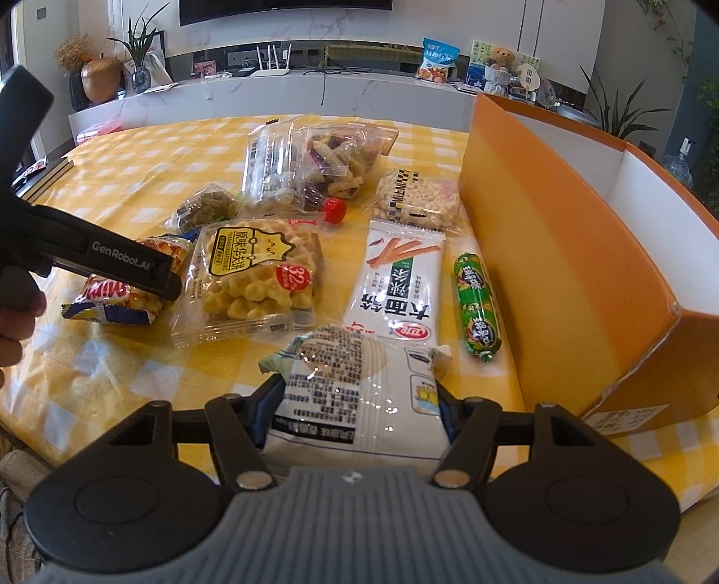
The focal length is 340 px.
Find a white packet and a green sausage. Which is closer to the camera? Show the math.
White packet: pixel (354, 391), depth ≈ 9.8 cm
Green sausage: pixel (476, 309), depth ≈ 19.7 cm
Depths: 9.8 < 19.7
Answer: white packet
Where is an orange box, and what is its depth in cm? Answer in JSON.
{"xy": [561, 234], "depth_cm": 14.8}
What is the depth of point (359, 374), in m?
0.102
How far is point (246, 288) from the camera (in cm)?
19.0
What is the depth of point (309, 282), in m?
0.194
